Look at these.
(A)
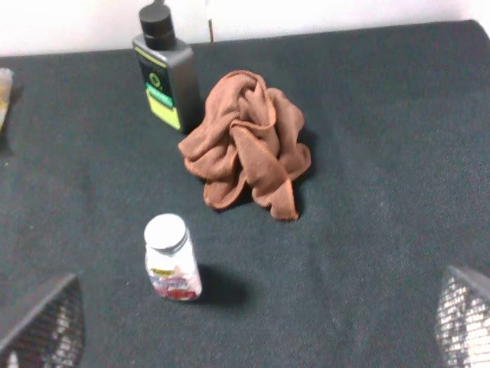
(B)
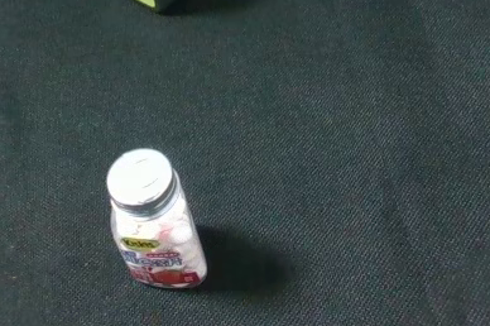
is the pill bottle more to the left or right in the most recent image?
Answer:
left
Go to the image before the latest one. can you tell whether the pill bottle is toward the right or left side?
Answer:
left
